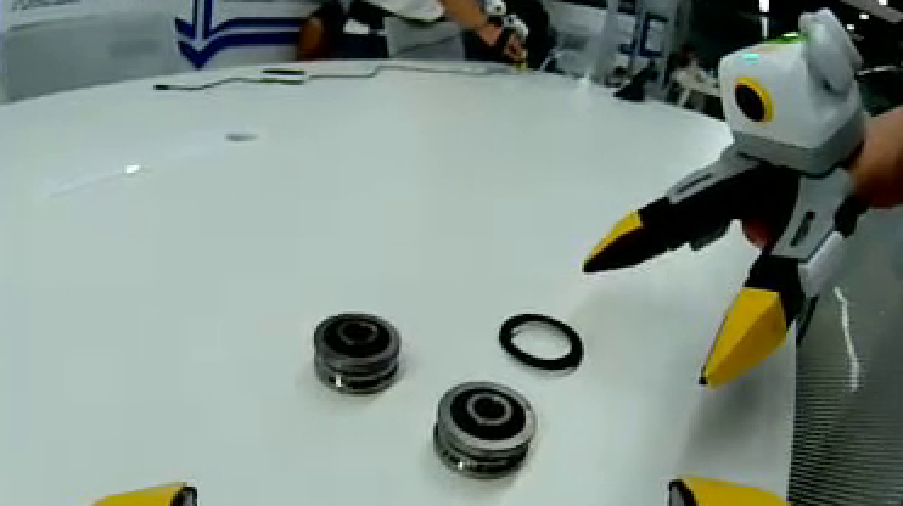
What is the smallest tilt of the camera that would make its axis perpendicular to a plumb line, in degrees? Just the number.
26

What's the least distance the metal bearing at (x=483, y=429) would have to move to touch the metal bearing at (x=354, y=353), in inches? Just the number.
1.3

